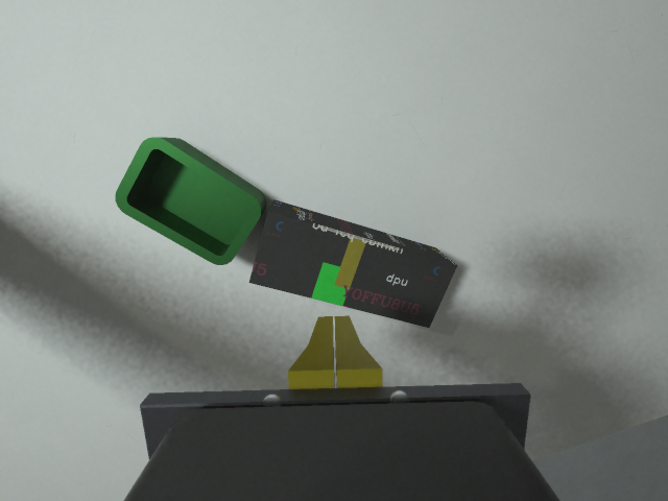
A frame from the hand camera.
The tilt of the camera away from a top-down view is 19 degrees.
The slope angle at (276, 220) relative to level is 0 degrees.
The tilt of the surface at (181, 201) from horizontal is 0 degrees.
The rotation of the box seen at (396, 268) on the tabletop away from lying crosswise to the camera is 18 degrees.
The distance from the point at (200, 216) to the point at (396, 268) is 15.1 centimeters.
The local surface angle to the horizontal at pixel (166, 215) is 88 degrees.
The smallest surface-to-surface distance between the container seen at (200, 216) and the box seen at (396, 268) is 0.4 centimeters.
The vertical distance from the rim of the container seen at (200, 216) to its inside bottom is 2.7 centimeters.
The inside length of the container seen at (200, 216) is 7.1 centimeters.
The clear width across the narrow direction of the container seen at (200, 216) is 4.3 centimeters.
